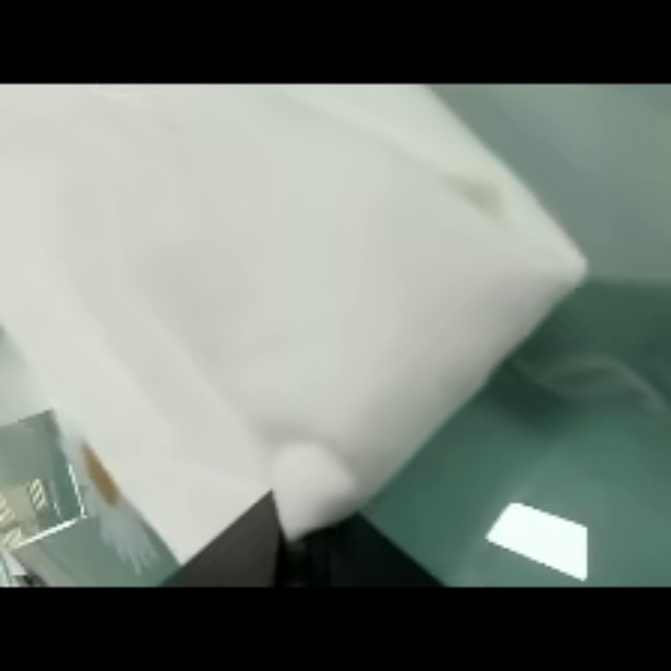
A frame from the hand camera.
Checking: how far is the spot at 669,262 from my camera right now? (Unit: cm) 12.0
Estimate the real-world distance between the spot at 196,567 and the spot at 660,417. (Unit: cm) 9.2
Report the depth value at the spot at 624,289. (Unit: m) 0.124
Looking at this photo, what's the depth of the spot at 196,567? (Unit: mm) 136
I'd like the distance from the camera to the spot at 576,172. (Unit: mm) 125
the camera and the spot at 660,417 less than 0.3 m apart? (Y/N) Y.
